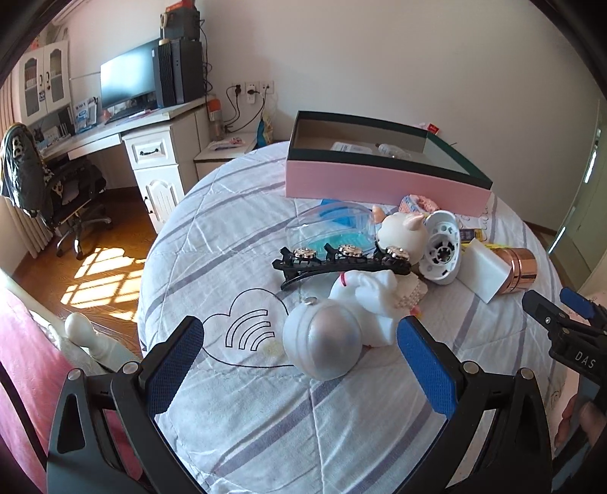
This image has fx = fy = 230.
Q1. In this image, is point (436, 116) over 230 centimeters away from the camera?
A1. Nope

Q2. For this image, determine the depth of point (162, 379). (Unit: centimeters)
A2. 6 centimeters or so.

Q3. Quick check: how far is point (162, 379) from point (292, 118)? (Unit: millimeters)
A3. I get 1475 millimeters.

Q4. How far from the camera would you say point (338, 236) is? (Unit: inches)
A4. 8 inches.

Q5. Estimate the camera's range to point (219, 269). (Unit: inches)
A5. It's about 7 inches away.

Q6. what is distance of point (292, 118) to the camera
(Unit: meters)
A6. That's 1.27 meters.

